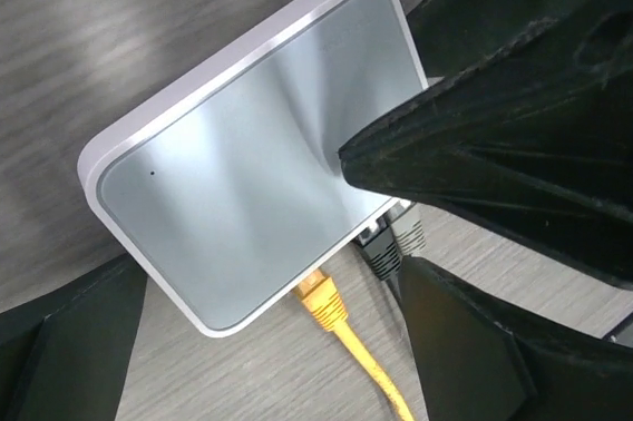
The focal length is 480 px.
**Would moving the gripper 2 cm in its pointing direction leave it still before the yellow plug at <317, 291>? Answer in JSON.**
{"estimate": false}

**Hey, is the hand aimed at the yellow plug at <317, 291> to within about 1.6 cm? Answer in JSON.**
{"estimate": false}

